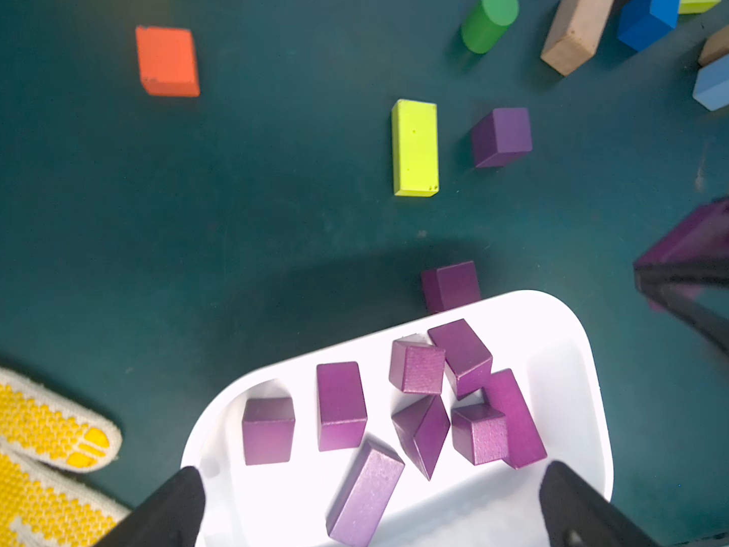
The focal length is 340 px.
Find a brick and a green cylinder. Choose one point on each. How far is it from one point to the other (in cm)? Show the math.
Brick: pixel (342, 423), depth ≈ 21.0 cm
Green cylinder: pixel (493, 14), depth ≈ 24.0 cm
Difference in the image plane ≈ 27.8 cm
Depth difference = 24.0 - 21.0 = 3.0 cm
Total distance = √(difference in the image plane² + depth difference²) = √(27.8² + 3.0²) = 28.0 cm
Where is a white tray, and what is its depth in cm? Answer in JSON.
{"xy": [473, 511], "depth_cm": 25.3}
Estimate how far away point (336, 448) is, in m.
0.231
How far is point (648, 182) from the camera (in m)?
0.315
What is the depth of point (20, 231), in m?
0.194
